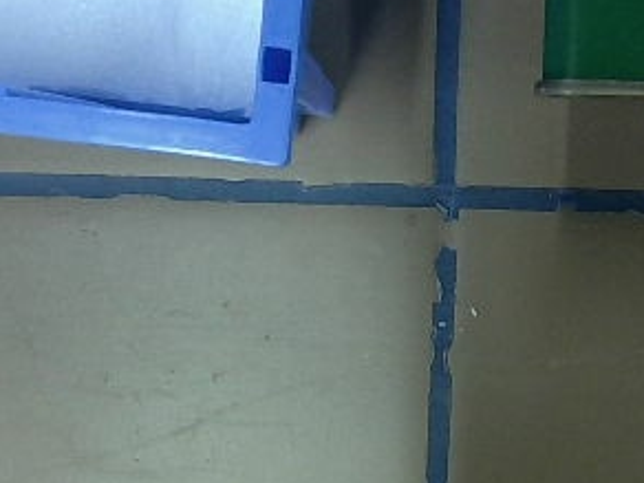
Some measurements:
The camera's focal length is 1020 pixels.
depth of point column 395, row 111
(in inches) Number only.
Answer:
17.8
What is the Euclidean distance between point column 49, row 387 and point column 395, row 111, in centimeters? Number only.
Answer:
20.0
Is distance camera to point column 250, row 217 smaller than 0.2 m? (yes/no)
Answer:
No
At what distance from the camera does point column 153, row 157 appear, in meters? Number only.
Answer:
0.462
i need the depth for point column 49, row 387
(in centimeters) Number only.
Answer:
47.2
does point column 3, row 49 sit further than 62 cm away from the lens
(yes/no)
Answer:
No
